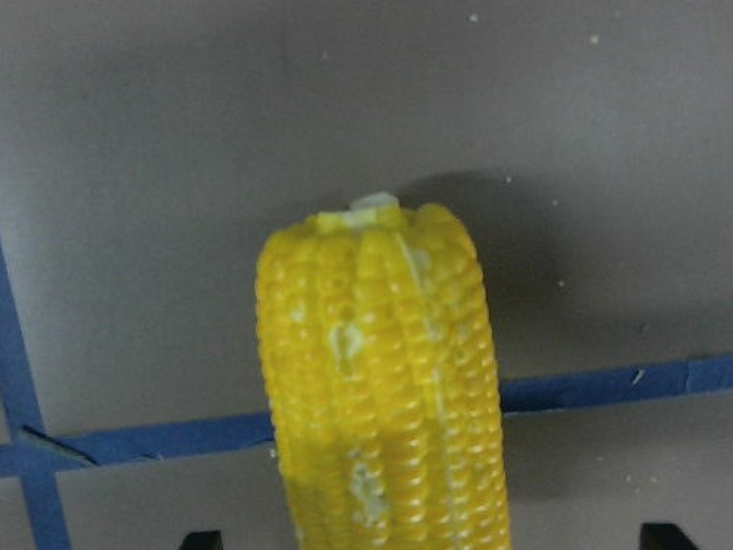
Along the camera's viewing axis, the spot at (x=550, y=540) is 7.4 in out.
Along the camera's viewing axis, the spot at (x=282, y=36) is 6.6 in out.
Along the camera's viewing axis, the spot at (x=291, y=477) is 5.8 in out.
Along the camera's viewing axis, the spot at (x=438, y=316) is 5.3 in out.
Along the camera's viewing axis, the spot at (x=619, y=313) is 7.0 in out.
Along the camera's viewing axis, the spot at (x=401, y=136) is 6.8 in out.
